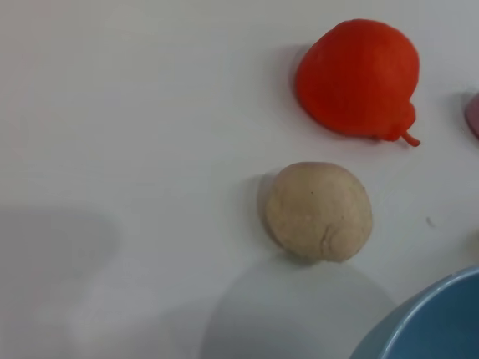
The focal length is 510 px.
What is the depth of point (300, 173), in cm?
29.0
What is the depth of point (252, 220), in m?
0.31
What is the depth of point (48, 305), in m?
0.25
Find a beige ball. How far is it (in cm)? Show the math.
Pixel: (318, 208)
Endpoints: (265, 209), (371, 213)
Size in pixels = √((371 - 265)² + (213 - 209)²) = 106 px
True size ≈ 5.9 cm
Distance = focal length · true size / size in pixels = 510 · 5.9 / 106 = 28.4 cm
